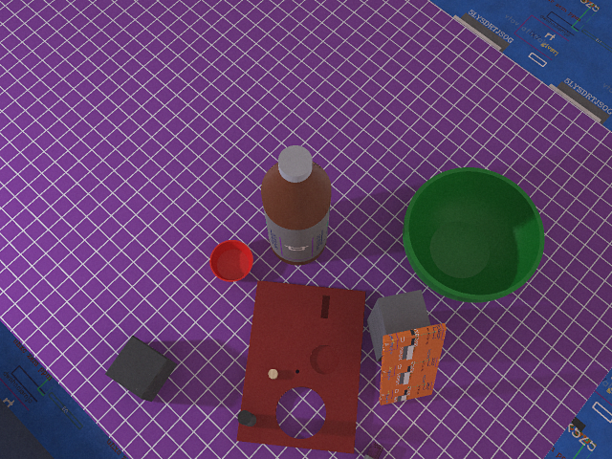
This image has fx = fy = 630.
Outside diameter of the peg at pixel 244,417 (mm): 14 mm
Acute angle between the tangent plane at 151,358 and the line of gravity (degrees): 90°
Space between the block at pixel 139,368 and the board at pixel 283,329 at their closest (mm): 77 mm
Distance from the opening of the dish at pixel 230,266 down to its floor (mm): 16 mm
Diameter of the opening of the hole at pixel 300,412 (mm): 55 mm
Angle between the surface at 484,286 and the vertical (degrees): 43°
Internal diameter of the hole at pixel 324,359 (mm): 32 mm
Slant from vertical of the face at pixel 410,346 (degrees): 20°
